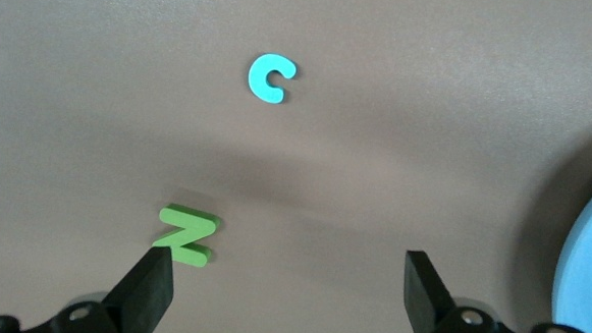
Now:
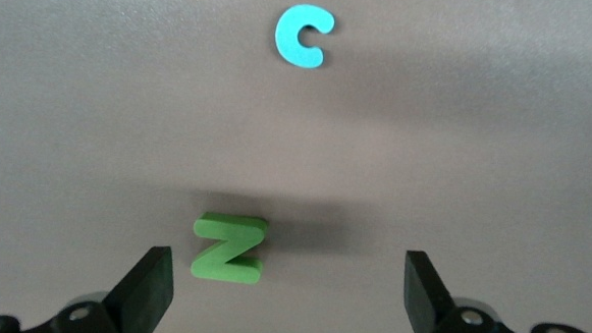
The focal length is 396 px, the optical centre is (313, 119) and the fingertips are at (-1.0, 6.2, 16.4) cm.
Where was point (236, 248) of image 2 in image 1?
[192, 236]
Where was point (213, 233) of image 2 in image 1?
[174, 221]
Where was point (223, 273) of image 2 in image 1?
[178, 255]
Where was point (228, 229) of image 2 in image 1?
[187, 219]
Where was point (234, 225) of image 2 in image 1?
[193, 216]
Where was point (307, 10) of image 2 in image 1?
[275, 59]
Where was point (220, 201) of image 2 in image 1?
[185, 195]
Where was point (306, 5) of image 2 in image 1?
[275, 55]
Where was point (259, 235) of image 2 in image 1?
[212, 228]
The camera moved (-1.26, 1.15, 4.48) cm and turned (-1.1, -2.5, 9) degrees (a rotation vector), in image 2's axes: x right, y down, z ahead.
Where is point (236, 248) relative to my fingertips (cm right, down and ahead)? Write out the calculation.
Same point in image 1: (192, 236)
Lens distortion: small
Without the rotation = (192, 236) rotated by (1.1, 2.5, -9) degrees = (230, 242)
Disparity in x = 230 − 236 = -6 px, too small to triangulate
Depth ≈ 17.8 cm
Right of the camera = (x − centre x) × depth / focal length = (236 − 313) × 17.8 / 396 = -3.5 cm
Down from the camera = (y − centre y) × depth / focal length = (248 − 119) × 17.8 / 396 = 5.8 cm
From the fingertips = (right, down, depth) − fingertips = (-3.5, 5.8, 17.8) − (-1.0, 6.2, 16.4) = (-2.5, -0.4, 1.4) cm
Between the fingers? maybe
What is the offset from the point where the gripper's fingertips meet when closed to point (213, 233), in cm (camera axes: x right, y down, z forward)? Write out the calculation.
Same point in image 1: (174, 221)
Lens distortion: small
Without the rotation = (174, 221) rotated by (1.1, 2.5, -9) degrees = (210, 230)
Disparity in x = 210 − 213 = -3 px, too small to triangulate
Depth ≈ 17.6 cm
Right of the camera = (x − centre x) × depth / focal length = (213 − 313) × 17.6 / 396 = -4.4 cm
Down from the camera = (y − centre y) × depth / focal length = (233 − 119) × 17.6 / 396 = 5.1 cm
From the fingertips = (right, down, depth) − fingertips = (-4.4, 5.1, 17.6) − (-1.0, 6.2, 16.4) = (-3.4, -1.1, 1.2) cm
Between the fingers? maybe
